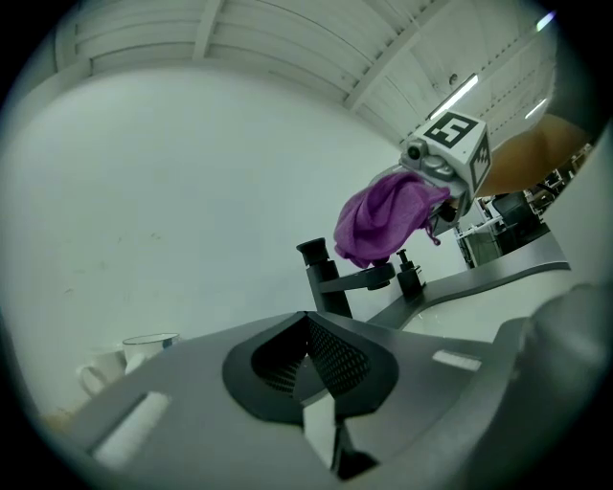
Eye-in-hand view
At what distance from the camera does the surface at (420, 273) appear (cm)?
40.2 cm

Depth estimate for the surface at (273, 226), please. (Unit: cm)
29.1 cm

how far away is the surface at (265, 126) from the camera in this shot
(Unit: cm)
43.3 cm

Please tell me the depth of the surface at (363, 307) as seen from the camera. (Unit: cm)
32.0 cm

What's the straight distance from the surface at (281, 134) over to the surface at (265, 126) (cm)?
6.4 cm

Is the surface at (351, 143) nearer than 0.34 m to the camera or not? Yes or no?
No

